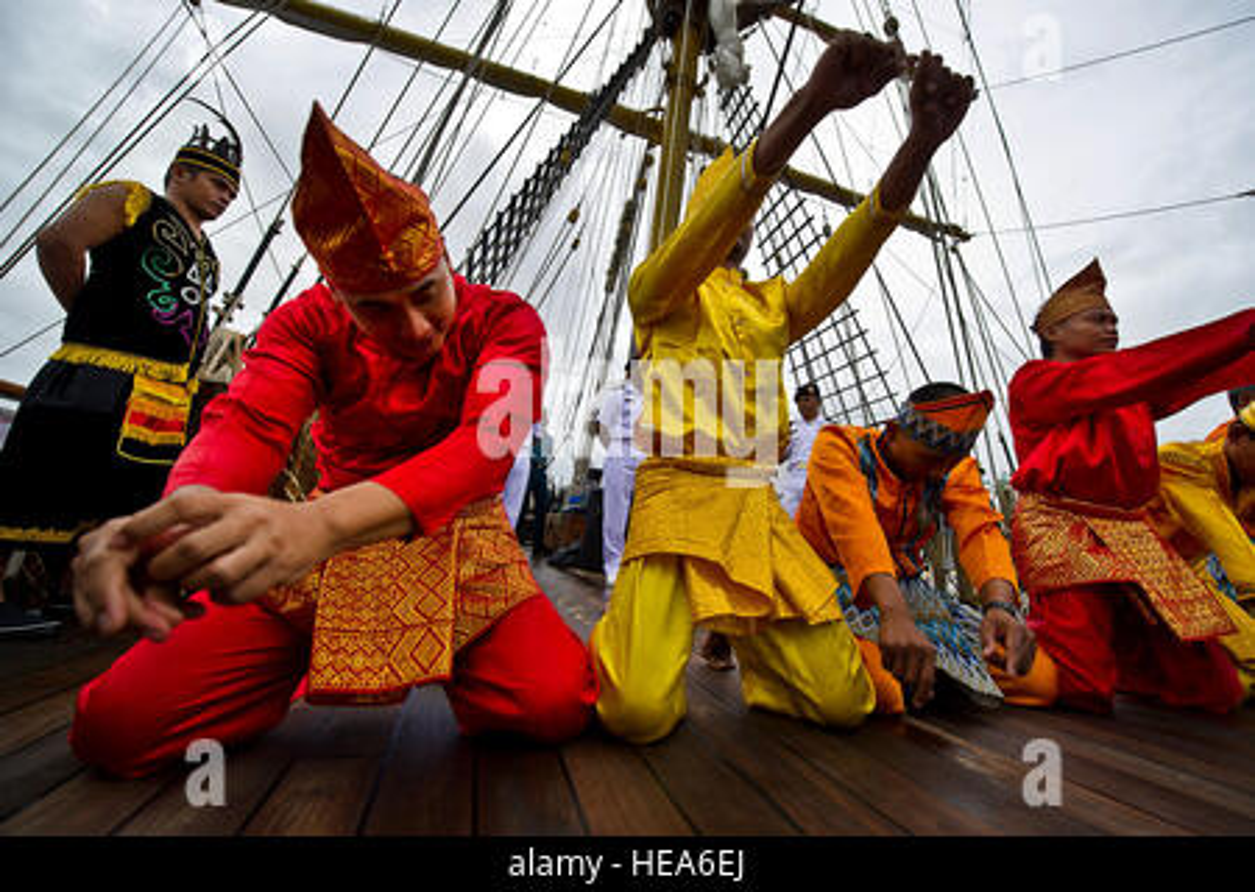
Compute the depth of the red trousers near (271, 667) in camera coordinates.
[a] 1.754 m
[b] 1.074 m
[b]

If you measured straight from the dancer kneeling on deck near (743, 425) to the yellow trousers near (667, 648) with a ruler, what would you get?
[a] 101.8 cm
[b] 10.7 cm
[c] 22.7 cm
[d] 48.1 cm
[d]

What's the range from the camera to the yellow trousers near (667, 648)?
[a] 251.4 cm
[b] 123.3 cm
[b]

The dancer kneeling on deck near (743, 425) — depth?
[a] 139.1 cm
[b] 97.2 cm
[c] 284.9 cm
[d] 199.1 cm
[a]

